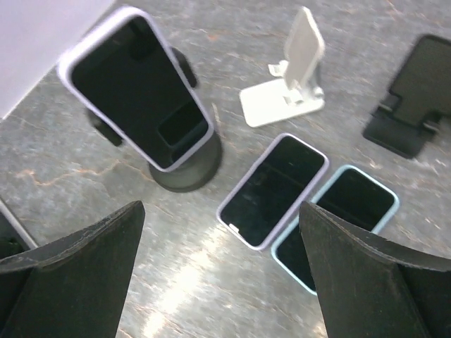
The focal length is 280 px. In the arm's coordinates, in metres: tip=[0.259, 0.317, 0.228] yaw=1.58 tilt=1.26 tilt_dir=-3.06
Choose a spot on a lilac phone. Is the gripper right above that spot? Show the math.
Lilac phone: at (256, 211)
Spot straight below the gripper: (259, 248)
Gap right in the picture ≈ -0.002 m
Gap up in the picture ≈ 0.045 m
Picture right, in the arm's axes = (cos(yaw), sin(yaw)) = (cos(1.58), sin(1.58)) = (-0.009, 1.000)
Picture up, in the arm's axes = (-sin(yaw), cos(yaw)) = (-1.000, -0.009)
Move = gap right * picture right + gap up * picture up = -0.002 * (-0.009, 1.000) + 0.045 * (-1.000, -0.009) = (-0.045, -0.002) m
Target = tip + move = (0.259, 0.317) + (-0.045, -0.002) = (0.214, 0.315) m
Distance to move = sqrt((-0.045)^2 + (-0.002)^2) = 0.045 m
Lined up (within 0.02 m)? 0.045 >= 0.02, so no
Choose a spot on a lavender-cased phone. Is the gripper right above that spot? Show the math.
Lavender-cased phone: at (290, 213)
Spot straight below the gripper: (259, 248)
Gap right in the picture ≈ 0.039 m
Gap up in the picture ≈ 0.041 m
Picture right, in the arm's axes = (cos(yaw), sin(yaw)) = (cos(1.58), sin(1.58)) = (-0.009, 1.000)
Picture up, in the arm's axes = (-sin(yaw), cos(yaw)) = (-1.000, -0.009)
Move = gap right * picture right + gap up * picture up = 0.039 * (-0.009, 1.000) + 0.041 * (-1.000, -0.009) = (-0.041, 0.039) m
Target = tip + move = (0.259, 0.317) + (-0.041, 0.039) = (0.218, 0.356) m
Distance to move = sqrt((-0.041)^2 + 0.039^2) = 0.057 m
Lined up (within 0.02 m)? 0.057 >= 0.02, so no
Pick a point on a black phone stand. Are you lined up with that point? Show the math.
Black phone stand: at (194, 172)
Spot straight below the gripper: (259, 248)
Gap right in the picture ≈ -0.082 m
Gap up in the picture ≈ 0.103 m
Picture right, in the arm's axes = (cos(yaw), sin(yaw)) = (cos(1.58), sin(1.58)) = (-0.009, 1.000)
Picture up, in the arm's axes = (-sin(yaw), cos(yaw)) = (-1.000, -0.009)
Move = gap right * picture right + gap up * picture up = -0.082 * (-0.009, 1.000) + 0.103 * (-1.000, -0.009) = (-0.102, -0.083) m
Target = tip + move = (0.259, 0.317) + (-0.102, -0.083) = (0.157, 0.234) m
Distance to move = sqrt((-0.102)^2 + (-0.083)^2) = 0.132 m
Lined up (within 0.02 m)? 0.132 >= 0.02, so no
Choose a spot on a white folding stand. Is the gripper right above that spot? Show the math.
White folding stand: at (289, 96)
Spot straight below the gripper: (259, 248)
Gap right in the picture ≈ 0.052 m
Gap up in the picture ≈ 0.184 m
Picture right, in the arm's axes = (cos(yaw), sin(yaw)) = (cos(1.58), sin(1.58)) = (-0.009, 1.000)
Picture up, in the arm's axes = (-sin(yaw), cos(yaw)) = (-1.000, -0.009)
Move = gap right * picture right + gap up * picture up = 0.052 * (-0.009, 1.000) + 0.184 * (-1.000, -0.009) = (-0.184, 0.050) m
Target = tip + move = (0.259, 0.317) + (-0.184, 0.050) = (0.075, 0.367) m
Distance to move = sqrt((-0.184)^2 + 0.050^2) = 0.191 m
Lined up (within 0.02 m)? 0.191 >= 0.02, so no
